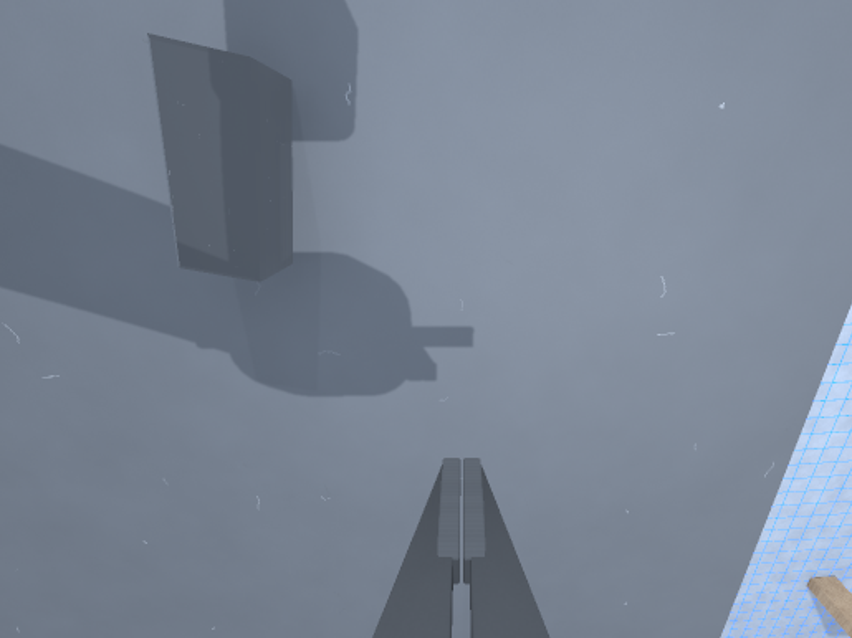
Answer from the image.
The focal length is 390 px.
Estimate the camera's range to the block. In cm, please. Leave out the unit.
12.1
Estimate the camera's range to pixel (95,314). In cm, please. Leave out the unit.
17.8
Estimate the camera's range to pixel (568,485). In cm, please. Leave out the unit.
23.0
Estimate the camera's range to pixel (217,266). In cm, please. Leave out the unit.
13.6
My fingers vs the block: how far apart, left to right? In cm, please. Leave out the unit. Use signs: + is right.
-7.2
